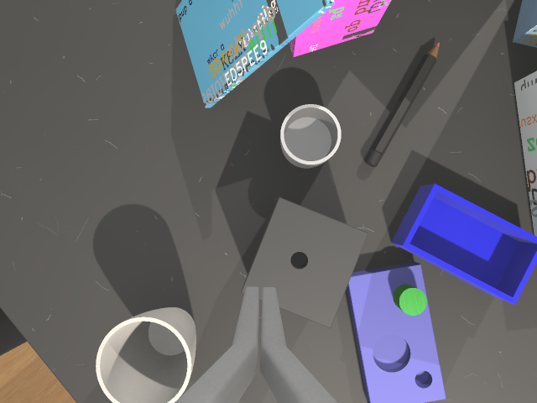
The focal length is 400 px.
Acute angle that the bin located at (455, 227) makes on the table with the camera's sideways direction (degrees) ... 28 degrees
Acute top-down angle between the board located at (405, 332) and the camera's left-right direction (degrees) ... 80 degrees
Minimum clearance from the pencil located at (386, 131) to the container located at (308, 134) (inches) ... 1in
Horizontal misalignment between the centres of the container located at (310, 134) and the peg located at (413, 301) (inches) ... 5in
